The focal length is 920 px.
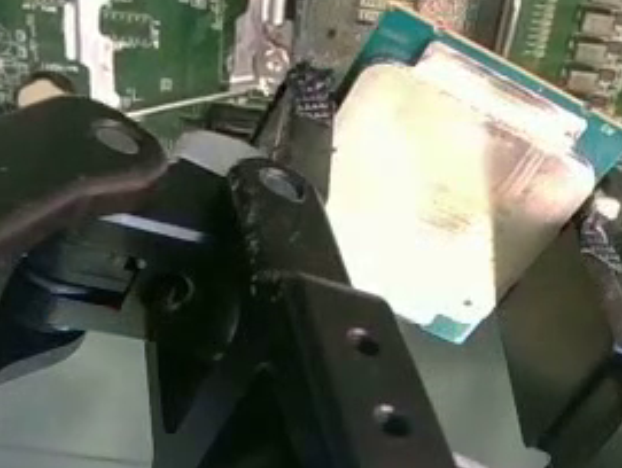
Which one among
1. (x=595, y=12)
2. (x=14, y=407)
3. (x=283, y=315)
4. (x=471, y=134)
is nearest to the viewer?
(x=283, y=315)

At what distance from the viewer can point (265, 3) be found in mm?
296

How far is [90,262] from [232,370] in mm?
21

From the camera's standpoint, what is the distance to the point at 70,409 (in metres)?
0.264

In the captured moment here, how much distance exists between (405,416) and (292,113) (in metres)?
0.066

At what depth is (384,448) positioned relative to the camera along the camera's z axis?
0.242 feet

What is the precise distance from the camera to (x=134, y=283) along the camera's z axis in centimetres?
10.5

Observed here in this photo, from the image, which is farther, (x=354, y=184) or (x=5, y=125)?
(x=354, y=184)

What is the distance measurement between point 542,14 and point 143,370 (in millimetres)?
172

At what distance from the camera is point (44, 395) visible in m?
0.268

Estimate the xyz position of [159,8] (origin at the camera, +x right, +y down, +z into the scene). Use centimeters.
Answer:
(-5.0, -7.5, 30.8)

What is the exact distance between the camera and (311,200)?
0.112m

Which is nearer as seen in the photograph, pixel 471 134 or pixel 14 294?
pixel 14 294

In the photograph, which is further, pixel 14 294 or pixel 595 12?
pixel 595 12

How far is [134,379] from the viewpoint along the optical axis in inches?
11.08

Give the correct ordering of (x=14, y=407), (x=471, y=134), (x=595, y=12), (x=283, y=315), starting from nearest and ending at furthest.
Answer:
(x=283, y=315)
(x=471, y=134)
(x=14, y=407)
(x=595, y=12)

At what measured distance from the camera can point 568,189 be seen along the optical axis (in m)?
0.143

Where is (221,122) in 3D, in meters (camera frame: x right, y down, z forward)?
(-0.031, -0.040, 0.329)

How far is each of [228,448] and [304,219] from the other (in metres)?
0.029

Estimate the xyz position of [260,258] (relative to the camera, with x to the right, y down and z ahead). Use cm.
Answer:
(-0.5, 0.3, 9.6)

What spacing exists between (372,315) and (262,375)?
0.041 feet

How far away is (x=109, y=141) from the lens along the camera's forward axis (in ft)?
0.339

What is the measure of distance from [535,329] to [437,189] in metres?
0.027
